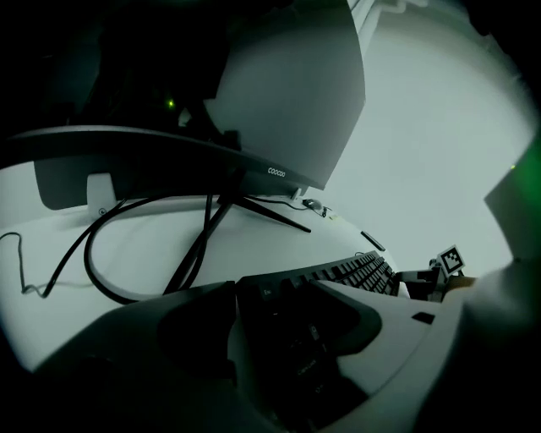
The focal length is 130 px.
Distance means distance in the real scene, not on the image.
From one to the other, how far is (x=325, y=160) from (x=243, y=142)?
0.851 ft

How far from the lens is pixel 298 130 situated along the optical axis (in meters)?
0.163

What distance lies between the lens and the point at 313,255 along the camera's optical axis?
240 mm

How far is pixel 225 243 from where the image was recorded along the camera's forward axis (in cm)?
17.2

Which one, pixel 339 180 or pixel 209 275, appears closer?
pixel 209 275

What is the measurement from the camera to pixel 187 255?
0.381 ft

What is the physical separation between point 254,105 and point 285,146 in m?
0.076

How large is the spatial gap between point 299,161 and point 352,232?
0.500 metres

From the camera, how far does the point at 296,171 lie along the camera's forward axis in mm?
224

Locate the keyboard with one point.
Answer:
(356, 275)

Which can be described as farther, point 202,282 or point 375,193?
point 375,193

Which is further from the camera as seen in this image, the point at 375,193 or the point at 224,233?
the point at 375,193

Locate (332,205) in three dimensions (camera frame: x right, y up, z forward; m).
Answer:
(0.397, 0.080, 0.789)

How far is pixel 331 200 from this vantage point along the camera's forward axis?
78.8 centimetres

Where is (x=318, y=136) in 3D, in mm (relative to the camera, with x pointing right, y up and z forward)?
(88, 153, 211)

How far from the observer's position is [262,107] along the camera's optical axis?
10.3 centimetres

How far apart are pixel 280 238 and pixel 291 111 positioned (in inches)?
8.13

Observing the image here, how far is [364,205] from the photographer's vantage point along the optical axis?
2.225 feet
